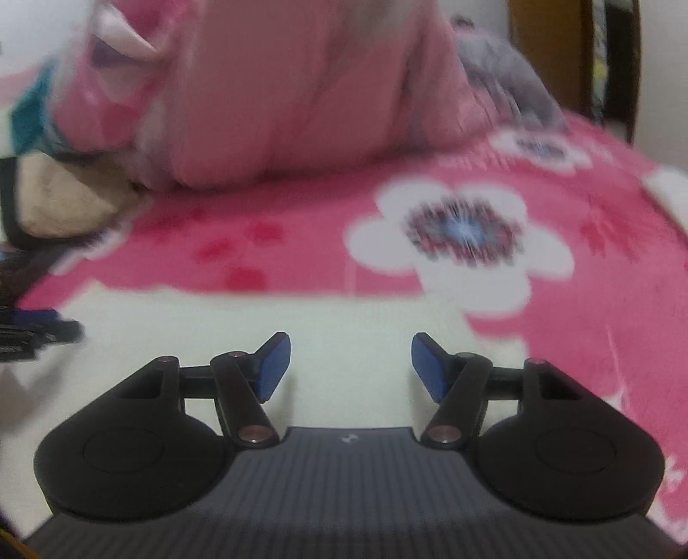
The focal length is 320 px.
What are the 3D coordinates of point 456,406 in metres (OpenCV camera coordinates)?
(0.024, 0.031, 0.066)

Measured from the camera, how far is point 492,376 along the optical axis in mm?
82

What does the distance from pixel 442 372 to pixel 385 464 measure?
52 mm

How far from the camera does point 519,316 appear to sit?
21.2 cm

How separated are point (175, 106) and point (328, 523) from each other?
453 millimetres

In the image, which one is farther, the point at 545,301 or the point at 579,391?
the point at 545,301

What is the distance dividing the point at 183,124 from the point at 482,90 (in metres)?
0.540

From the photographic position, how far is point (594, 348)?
0.573 feet

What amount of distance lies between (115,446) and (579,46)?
8.568 feet

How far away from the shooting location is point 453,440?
5.4cm

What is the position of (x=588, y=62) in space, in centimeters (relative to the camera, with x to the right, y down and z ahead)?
(167.7, -148.0, 141.3)

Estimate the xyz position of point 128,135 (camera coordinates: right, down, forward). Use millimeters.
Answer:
(-354, -217, 387)

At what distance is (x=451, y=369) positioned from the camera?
94 mm

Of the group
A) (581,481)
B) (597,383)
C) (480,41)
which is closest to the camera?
(581,481)

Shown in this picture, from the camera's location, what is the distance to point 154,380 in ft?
0.248

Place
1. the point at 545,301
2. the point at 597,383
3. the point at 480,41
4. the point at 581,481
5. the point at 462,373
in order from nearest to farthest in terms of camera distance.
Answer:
1. the point at 581,481
2. the point at 462,373
3. the point at 597,383
4. the point at 545,301
5. the point at 480,41

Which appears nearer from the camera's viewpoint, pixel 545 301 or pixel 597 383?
pixel 597 383

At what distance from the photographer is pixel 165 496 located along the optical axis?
3.6 centimetres

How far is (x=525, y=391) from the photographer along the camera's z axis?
70 millimetres

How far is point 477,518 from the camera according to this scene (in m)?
0.035

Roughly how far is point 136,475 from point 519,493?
6.5cm

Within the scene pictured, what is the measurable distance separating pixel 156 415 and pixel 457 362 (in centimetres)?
8.5

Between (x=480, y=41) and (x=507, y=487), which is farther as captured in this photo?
(x=480, y=41)
